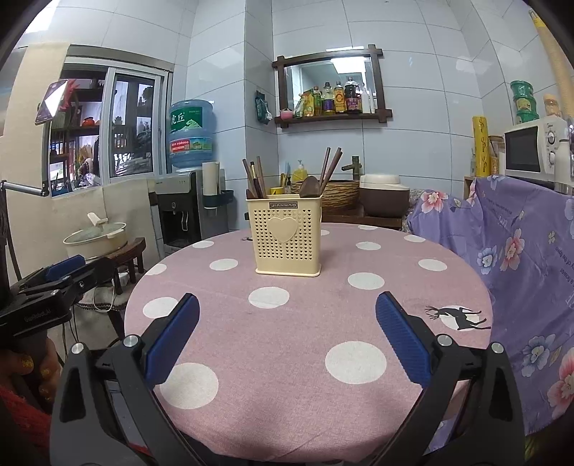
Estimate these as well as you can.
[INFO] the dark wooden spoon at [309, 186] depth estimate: 38.1 cm
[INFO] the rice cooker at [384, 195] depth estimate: 85.0 cm
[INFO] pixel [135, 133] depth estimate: 100.1 cm
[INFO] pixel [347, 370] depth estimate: 19.9 cm
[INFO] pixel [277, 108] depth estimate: 139.5 cm
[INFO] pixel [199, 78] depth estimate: 112.5 cm
